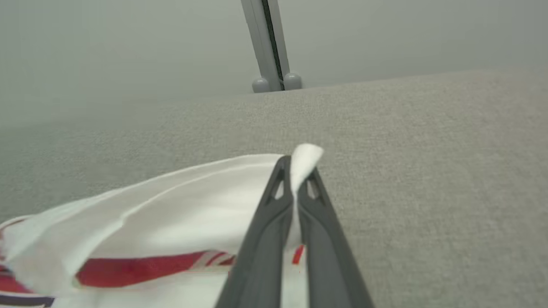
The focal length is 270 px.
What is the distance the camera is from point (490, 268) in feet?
0.391

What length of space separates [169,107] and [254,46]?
0.282 m

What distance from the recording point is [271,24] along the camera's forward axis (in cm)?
52.2

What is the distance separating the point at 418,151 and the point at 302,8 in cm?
40.6

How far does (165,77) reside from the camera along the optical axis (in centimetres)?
61.1

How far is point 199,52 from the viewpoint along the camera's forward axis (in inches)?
22.12

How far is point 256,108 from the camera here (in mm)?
276

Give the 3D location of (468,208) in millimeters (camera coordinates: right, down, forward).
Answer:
(111, 31, 143)

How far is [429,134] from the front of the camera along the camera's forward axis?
0.633ft

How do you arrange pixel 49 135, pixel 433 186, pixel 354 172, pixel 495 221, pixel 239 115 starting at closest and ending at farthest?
pixel 495 221, pixel 433 186, pixel 354 172, pixel 239 115, pixel 49 135

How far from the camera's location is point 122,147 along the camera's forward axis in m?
0.265

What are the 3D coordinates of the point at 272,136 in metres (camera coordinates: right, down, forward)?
(-0.001, -0.015, 0.229)

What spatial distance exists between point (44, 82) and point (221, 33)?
470mm

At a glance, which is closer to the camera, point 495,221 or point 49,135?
point 495,221

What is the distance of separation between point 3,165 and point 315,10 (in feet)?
1.608

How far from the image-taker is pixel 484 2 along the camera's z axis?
0.423m

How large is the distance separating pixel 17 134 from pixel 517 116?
0.534 meters

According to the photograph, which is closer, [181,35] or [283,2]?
[283,2]

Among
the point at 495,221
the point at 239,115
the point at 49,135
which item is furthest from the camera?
the point at 49,135

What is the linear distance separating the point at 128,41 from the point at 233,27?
0.739 ft

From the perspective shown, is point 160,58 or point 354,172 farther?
point 160,58

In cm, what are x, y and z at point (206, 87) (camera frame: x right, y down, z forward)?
(-14.8, -14.8, 61.3)

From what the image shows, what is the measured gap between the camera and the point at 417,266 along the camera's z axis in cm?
12.7
